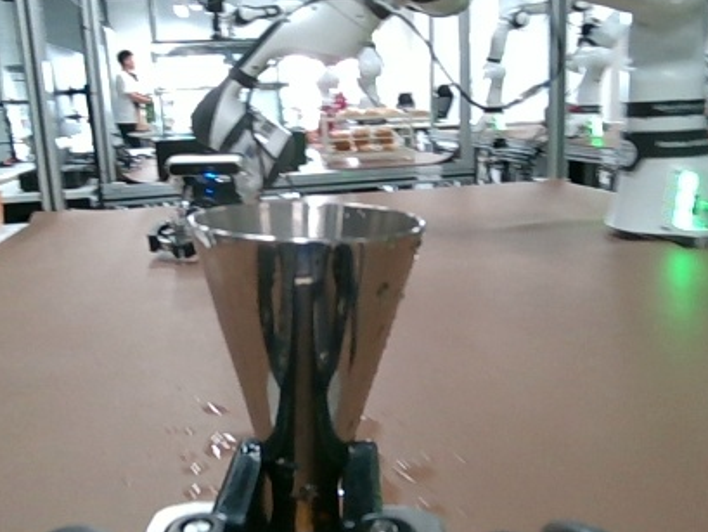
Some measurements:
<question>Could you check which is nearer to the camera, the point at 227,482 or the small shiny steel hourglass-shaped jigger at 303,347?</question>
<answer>the small shiny steel hourglass-shaped jigger at 303,347</answer>
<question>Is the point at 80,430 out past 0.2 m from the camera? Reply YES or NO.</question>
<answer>YES</answer>
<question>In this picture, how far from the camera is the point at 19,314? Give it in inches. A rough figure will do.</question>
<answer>29 in</answer>
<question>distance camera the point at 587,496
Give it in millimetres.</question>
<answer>351 mm</answer>
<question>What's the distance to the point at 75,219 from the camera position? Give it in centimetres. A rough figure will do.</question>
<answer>138 cm</answer>
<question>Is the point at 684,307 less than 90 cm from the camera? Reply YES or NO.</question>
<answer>YES</answer>
